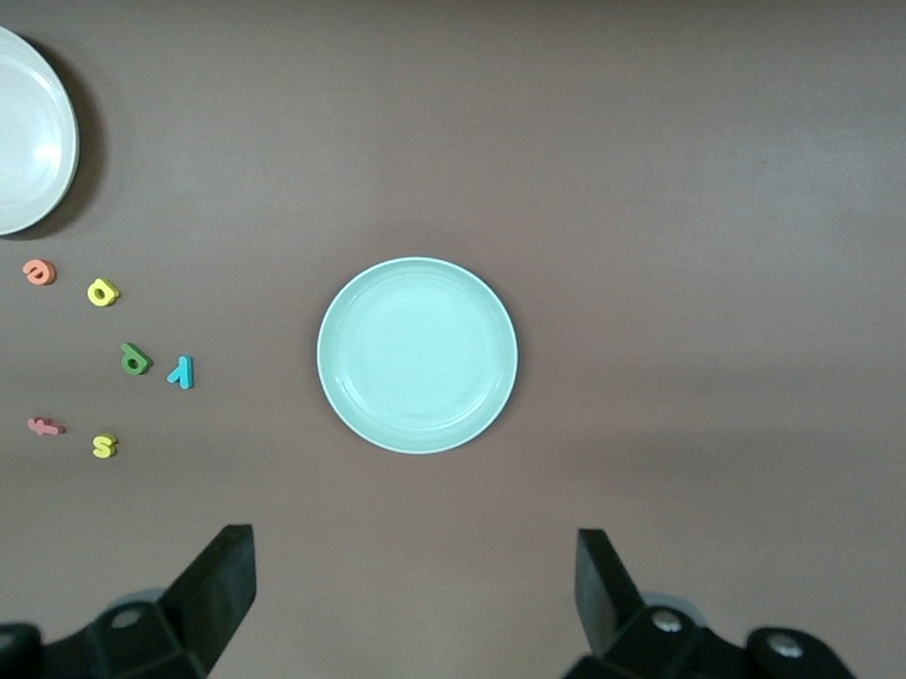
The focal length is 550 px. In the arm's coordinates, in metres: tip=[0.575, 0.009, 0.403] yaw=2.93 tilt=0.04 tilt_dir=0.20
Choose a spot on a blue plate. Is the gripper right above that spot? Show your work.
Blue plate: pixel (416, 340)
Spot straight below the gripper: (457, 348)
Error right in the picture: about -0.042 m
Error up in the picture: about 0.008 m
Picture right, in the arm's axes = (cos(yaw), sin(yaw)) = (cos(2.93), sin(2.93)) = (-0.978, 0.210)
Picture up, in the arm's axes = (-sin(yaw), cos(yaw)) = (-0.210, -0.978)
Move = error right * picture right + error up * picture up = -0.042 * (-0.978, 0.210) + 0.008 * (-0.210, -0.978) = (0.039, -0.017) m
New position = tip + move = (0.575, 0.009) + (0.039, -0.017) = (0.614, -0.008) m
Distance to move = sqrt(0.039^2 + (-0.017)^2) = 0.043 m
Lined up (within 0.02 m)? 0.043 >= 0.02, so no
